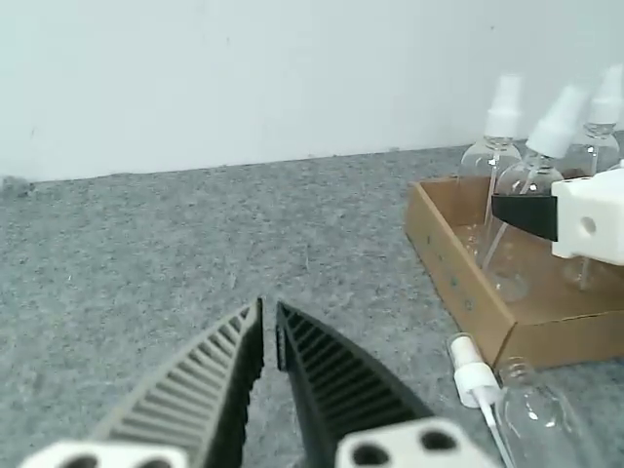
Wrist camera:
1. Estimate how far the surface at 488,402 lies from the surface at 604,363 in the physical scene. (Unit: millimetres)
Straight line: 98 mm.
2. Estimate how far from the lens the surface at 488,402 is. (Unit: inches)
It's about 10.0 in away.
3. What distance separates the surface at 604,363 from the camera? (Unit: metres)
Maybe 0.290 m.
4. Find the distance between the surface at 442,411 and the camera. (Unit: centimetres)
26.2 cm or so.
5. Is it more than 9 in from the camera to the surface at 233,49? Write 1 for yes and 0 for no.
1
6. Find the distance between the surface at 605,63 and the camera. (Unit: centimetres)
The surface at 605,63 sits about 51.1 cm away.
